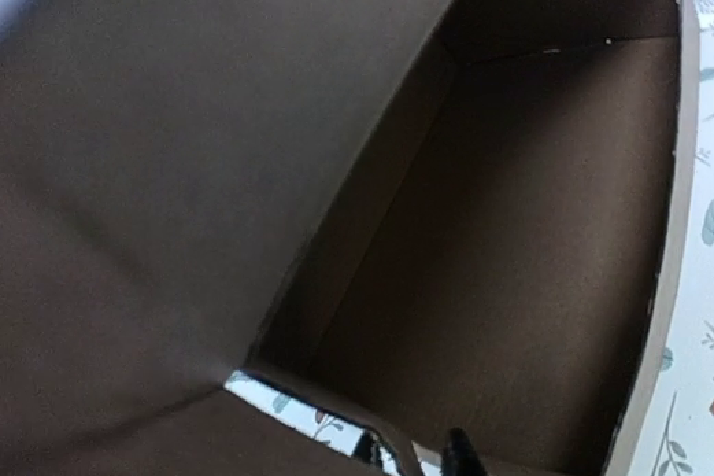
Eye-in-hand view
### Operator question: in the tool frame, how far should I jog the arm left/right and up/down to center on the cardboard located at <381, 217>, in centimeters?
left 2.0; down 4.0

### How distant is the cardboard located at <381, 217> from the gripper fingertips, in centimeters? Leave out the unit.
20.6

